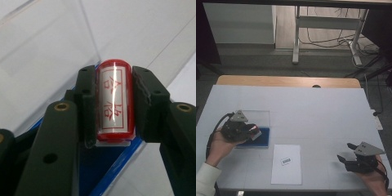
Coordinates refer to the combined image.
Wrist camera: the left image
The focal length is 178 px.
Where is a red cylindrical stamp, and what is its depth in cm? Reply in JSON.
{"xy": [113, 101], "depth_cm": 10.2}
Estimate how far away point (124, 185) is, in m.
0.156
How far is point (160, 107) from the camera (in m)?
0.083
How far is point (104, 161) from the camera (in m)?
0.150
